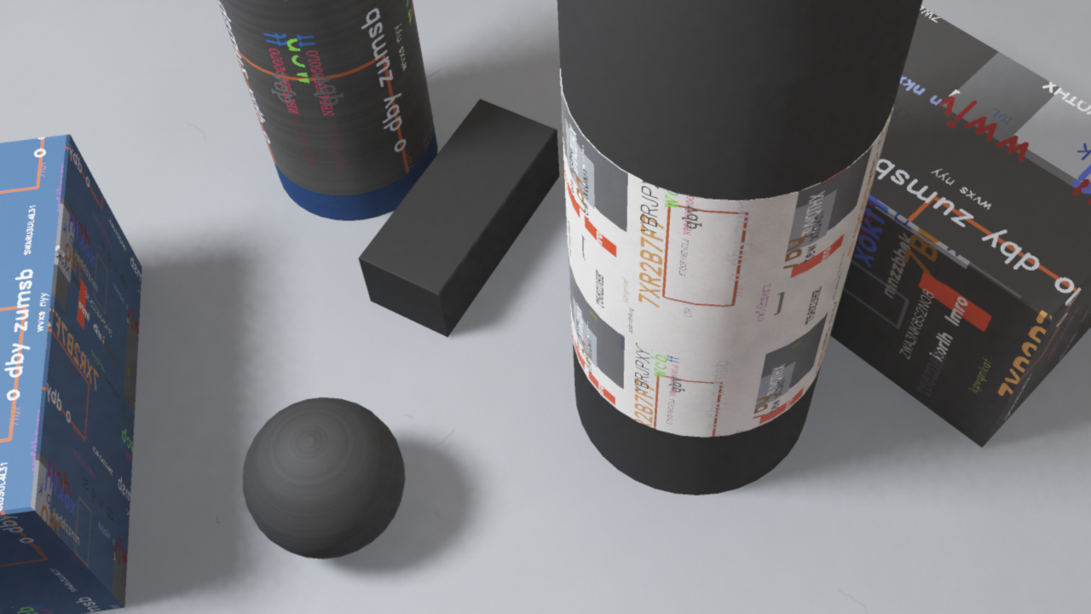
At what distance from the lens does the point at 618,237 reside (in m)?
0.299

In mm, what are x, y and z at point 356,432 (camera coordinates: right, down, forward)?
(-54, 36, 365)

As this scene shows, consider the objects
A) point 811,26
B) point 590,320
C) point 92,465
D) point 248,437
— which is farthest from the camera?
point 248,437

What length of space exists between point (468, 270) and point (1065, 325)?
18.5cm

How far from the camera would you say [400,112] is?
1.404ft

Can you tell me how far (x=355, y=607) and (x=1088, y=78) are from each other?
1.085ft

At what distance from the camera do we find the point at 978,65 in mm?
387

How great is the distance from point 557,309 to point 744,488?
0.292 ft

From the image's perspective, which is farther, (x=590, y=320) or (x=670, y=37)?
(x=590, y=320)

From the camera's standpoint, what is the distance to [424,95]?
1.454 ft

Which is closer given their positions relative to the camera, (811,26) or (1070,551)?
(811,26)

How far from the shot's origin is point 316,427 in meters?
0.363

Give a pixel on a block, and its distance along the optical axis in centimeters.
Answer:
(461, 217), 42.6 centimeters

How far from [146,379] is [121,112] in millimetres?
123

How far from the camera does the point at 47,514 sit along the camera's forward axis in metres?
0.332

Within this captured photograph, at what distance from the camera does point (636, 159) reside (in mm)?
271

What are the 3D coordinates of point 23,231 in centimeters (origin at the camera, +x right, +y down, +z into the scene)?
(-15.2, -2.2, 37.1)

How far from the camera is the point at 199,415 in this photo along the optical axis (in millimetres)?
420
